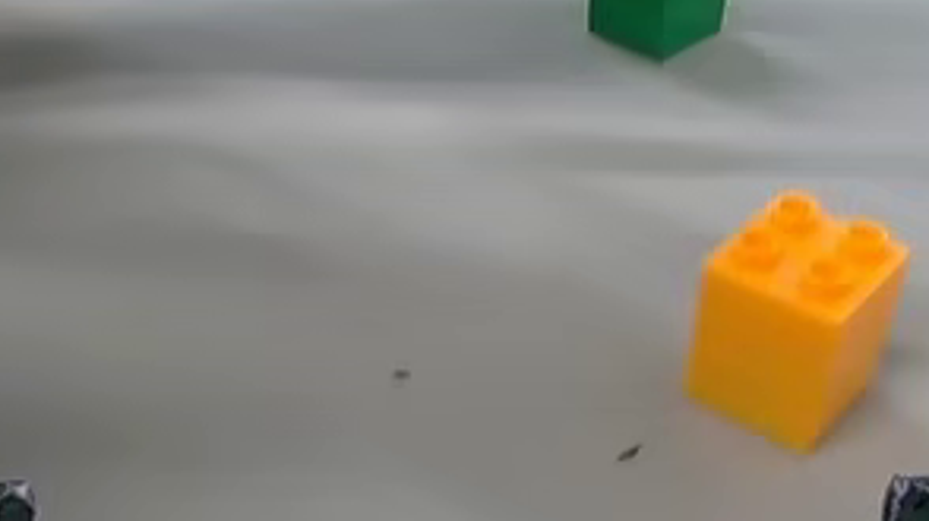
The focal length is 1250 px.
1. Which way does the yellow-orange cube at (797, 298) travel if it's shoved outward, away from the photo's middle, left or right?
right
2. If the photo were rotated 360 degrees, which side would the yellow-orange cube at (797, 298) end up on, right or left?
right
